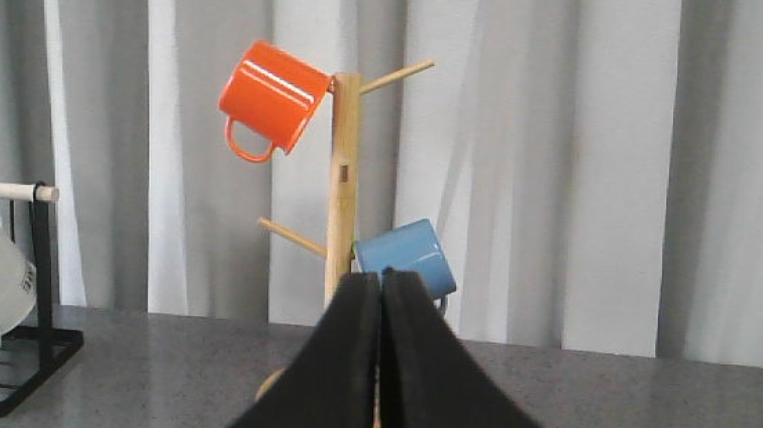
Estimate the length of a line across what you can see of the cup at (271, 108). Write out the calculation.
True size ≈ 6.5 cm
Edge pixels: (227, 84), (304, 126)
Apparent size = √((304 - 227)² + (126 - 84)²) = 88 px
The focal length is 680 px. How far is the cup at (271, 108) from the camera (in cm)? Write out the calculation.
Depth = focal length · true size / apparent size = 680 · 6.5 / 88 = 50.2 cm
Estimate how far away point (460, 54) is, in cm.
64.8
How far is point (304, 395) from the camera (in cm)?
7.6
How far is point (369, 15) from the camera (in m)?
0.67
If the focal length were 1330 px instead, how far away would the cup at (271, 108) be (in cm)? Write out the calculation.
Depth = focal length · true size / apparent size = 1330 · 6.5 / 88 = 98.2 cm
